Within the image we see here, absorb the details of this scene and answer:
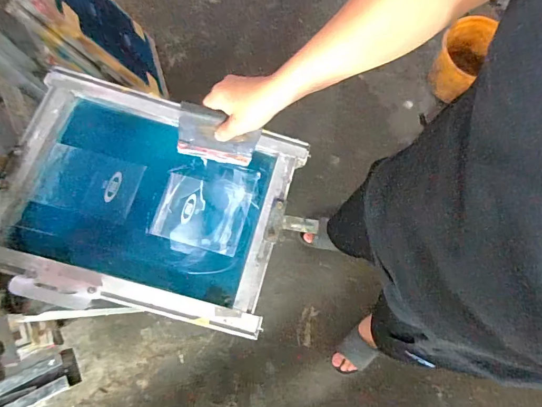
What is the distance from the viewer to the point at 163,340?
130.9cm

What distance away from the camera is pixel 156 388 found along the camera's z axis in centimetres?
131.1

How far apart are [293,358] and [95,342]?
2.208 ft

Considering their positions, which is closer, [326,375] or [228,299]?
[228,299]

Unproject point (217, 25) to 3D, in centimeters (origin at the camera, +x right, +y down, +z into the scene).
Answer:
(-22.3, -74.6, 162.3)

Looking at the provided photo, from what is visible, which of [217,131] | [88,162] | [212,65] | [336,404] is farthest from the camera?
[212,65]

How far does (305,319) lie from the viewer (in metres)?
1.336

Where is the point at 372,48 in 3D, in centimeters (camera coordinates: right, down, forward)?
(11.6, -17.7, 42.9)

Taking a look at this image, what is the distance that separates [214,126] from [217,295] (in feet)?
0.961

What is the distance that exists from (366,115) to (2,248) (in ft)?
4.170

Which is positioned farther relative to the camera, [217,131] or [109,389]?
[109,389]

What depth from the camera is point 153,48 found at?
157.7cm

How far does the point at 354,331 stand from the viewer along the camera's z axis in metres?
1.296

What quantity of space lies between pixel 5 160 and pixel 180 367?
2.958 ft

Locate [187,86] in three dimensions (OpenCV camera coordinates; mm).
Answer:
(-352, -497, 1649)

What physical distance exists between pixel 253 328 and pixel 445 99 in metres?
1.240

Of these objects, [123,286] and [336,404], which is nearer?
[123,286]

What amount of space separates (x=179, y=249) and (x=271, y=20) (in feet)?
4.198

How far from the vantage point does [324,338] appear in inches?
51.51

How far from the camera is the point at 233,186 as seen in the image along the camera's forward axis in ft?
2.428

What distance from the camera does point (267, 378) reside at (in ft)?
4.181

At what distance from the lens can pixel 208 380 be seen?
4.257 feet

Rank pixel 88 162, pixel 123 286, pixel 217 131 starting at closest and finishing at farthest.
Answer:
1. pixel 217 131
2. pixel 123 286
3. pixel 88 162
